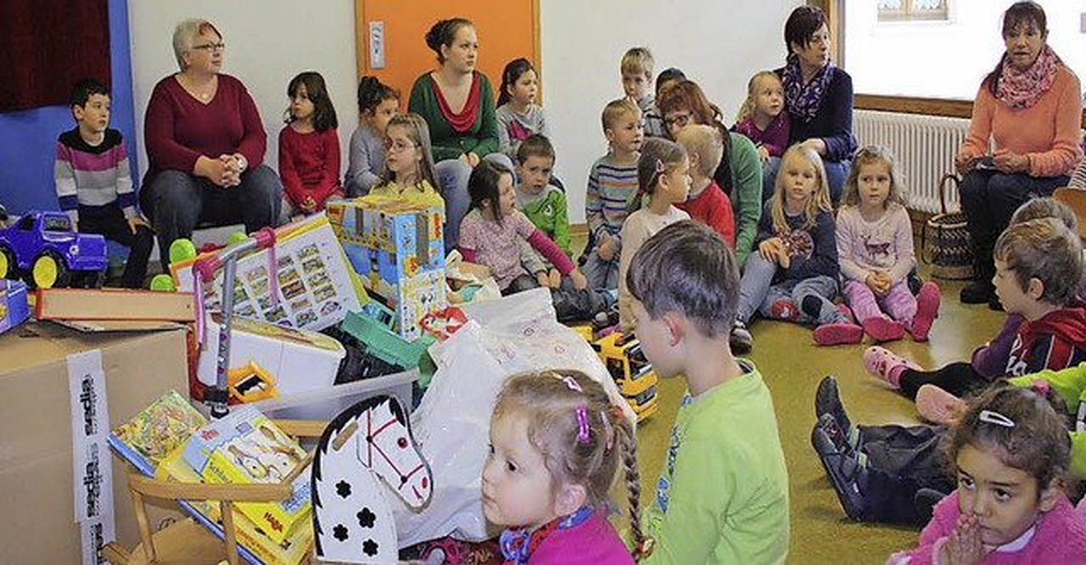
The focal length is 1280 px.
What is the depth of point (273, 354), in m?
2.80
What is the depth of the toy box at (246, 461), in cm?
222.5
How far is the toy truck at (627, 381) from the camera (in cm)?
372.9
